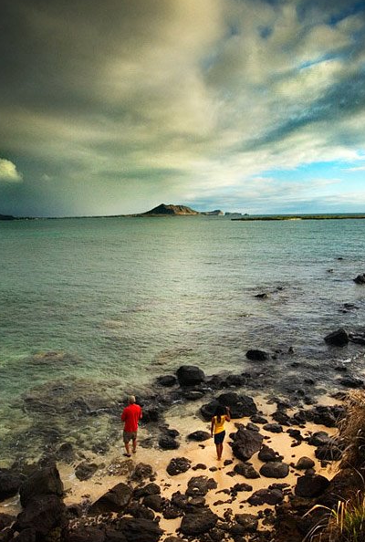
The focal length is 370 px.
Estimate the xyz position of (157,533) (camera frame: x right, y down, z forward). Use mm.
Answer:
(-538, 5606, 7431)

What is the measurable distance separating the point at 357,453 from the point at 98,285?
35.5m

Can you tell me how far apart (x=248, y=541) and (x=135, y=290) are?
30355 millimetres

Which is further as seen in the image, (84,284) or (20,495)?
(84,284)

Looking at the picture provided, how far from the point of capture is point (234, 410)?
12719 mm

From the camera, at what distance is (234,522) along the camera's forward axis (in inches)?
299

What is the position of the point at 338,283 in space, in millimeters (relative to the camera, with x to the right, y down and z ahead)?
(15395, 1336, 36309)

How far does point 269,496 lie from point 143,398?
23.4 ft

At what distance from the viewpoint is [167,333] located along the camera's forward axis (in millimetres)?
22965

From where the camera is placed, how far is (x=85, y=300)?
108ft

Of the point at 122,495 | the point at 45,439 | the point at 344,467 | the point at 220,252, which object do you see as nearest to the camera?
the point at 344,467

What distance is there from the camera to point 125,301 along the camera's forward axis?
32.1 meters

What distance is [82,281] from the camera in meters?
42.4

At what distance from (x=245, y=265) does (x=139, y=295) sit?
69.8 feet

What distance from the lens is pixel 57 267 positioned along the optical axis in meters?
53.2

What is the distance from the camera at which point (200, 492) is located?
8759 millimetres

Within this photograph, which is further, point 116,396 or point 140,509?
point 116,396

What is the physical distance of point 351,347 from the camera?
18990mm

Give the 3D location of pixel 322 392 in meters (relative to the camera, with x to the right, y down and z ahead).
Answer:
(5.53, 4.83, 14.08)

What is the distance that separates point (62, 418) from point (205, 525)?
7.47m

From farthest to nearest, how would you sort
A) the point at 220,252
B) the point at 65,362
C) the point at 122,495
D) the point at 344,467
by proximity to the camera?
1. the point at 220,252
2. the point at 65,362
3. the point at 122,495
4. the point at 344,467

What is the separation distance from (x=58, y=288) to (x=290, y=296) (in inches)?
897

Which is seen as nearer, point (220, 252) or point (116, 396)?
point (116, 396)
